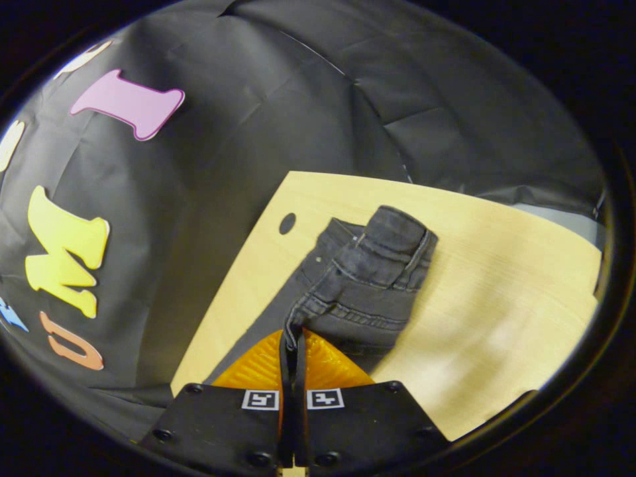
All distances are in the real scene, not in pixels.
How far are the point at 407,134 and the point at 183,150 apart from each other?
72.8 centimetres

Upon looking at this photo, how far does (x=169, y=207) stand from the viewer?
0.40m

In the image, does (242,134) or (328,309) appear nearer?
(328,309)

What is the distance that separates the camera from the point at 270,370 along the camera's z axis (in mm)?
82

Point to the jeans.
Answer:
(369, 278)

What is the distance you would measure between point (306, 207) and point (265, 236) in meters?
0.14

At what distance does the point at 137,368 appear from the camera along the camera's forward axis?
0.40 meters

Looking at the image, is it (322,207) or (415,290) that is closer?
(415,290)

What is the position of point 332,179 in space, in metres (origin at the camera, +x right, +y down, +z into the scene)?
(0.033, -0.139, 0.425)

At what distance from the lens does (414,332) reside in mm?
184

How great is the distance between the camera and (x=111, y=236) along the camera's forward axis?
31.9 cm

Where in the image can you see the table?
(495, 318)

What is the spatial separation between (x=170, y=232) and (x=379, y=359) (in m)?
0.50

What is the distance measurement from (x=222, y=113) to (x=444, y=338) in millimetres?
629

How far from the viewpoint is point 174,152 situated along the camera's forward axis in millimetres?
364

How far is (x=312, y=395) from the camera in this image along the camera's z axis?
0.06m

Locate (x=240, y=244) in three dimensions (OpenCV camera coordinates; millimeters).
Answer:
(-216, 17, 561)

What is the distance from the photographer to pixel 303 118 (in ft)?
1.66

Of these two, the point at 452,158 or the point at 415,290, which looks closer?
the point at 415,290
